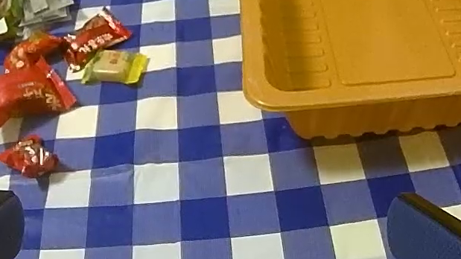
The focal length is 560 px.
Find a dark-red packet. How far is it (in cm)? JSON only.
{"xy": [101, 30], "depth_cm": 43.0}
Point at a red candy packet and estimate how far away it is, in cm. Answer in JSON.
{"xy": [30, 90], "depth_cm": 37.0}
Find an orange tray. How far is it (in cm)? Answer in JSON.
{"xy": [391, 7], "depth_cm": 43.5}
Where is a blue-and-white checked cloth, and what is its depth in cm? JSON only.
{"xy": [192, 225], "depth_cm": 31.0}
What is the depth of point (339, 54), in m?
0.40
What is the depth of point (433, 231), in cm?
10.4
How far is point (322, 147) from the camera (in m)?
0.34
